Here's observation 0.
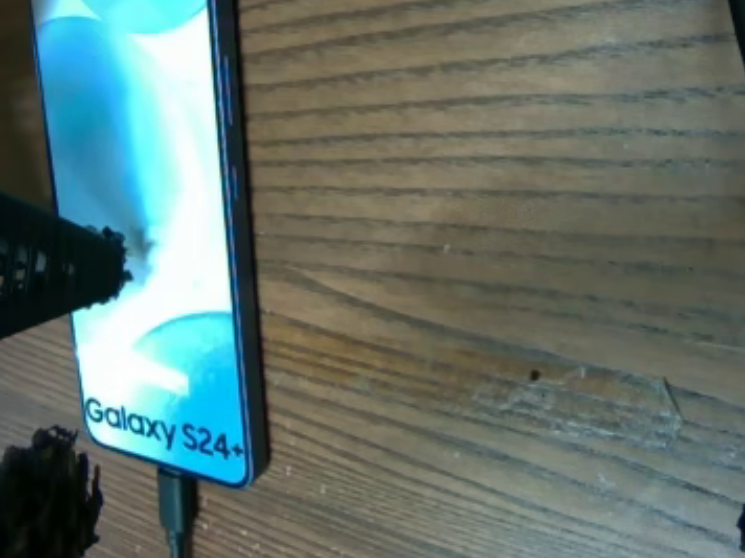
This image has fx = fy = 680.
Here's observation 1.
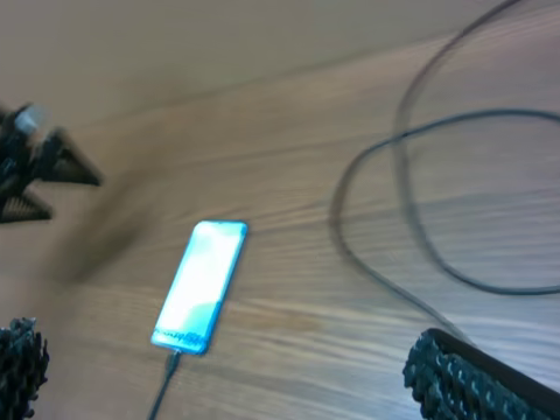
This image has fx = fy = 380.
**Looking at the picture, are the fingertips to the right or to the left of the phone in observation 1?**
Right

